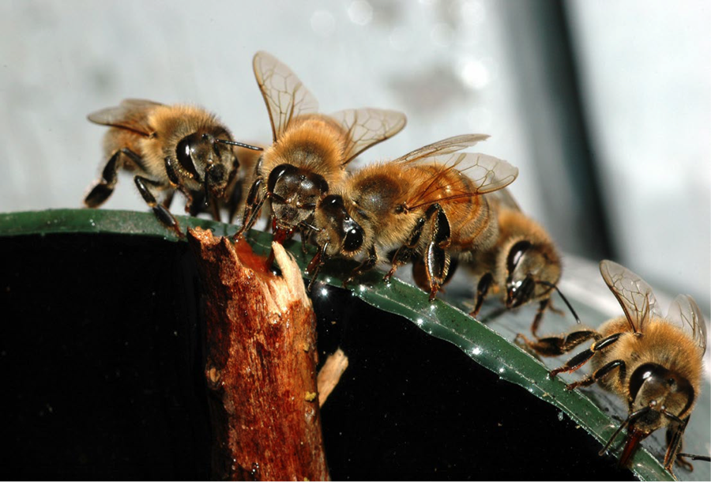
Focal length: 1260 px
What is the distance between the honey bee located at x=415, y=210 and the point at x=160, y=345, measured point to point?
21 millimetres
What is the distance between the point at x=519, y=237 and the point at x=159, y=346, measured point to point?
39 millimetres
Does the gap between the lens and the honey bee located at x=415, y=210 exceed 190 millimetres? (yes/no)
no
Where along the depth axis is the point at x=519, y=237, counting from the camera?
103 millimetres
What's the depth to the point at x=159, y=346?
73 millimetres
